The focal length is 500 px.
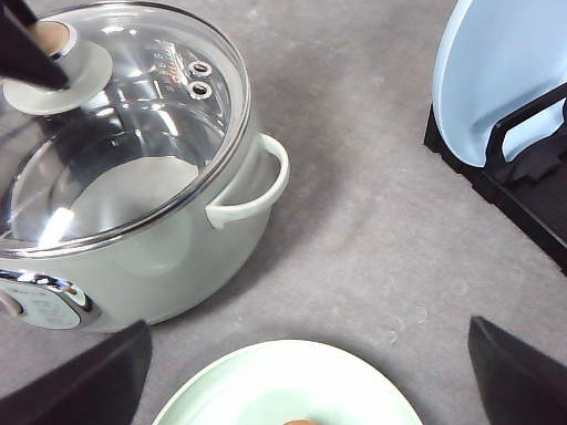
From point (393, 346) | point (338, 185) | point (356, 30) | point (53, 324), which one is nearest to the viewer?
point (53, 324)

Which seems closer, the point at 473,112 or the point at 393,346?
the point at 393,346

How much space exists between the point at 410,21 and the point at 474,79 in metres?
0.227

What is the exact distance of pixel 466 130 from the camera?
43.4cm

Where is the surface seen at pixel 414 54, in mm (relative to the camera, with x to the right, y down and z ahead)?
(150, -181, 569)

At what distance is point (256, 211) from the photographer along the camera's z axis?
0.324 meters

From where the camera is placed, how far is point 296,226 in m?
0.453

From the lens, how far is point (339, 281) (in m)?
0.418

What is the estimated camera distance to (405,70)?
0.557 m

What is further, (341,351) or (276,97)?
(276,97)

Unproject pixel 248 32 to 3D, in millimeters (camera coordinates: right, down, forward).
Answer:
(-42, -220, 619)

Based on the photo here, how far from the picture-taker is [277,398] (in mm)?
365

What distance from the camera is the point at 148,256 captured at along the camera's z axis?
0.321 meters

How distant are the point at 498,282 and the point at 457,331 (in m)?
0.057

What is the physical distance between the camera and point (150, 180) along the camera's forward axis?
470mm

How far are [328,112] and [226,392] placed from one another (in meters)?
0.302

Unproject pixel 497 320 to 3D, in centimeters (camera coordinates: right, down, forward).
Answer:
(16.8, 8.5, 38.6)

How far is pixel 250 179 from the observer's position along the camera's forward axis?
0.349 m

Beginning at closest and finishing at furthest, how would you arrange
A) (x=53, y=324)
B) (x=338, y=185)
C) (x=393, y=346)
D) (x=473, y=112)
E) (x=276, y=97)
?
(x=53, y=324)
(x=393, y=346)
(x=473, y=112)
(x=338, y=185)
(x=276, y=97)

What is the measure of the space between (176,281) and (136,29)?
209 millimetres

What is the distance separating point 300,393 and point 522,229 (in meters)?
0.236

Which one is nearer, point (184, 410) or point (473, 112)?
point (184, 410)
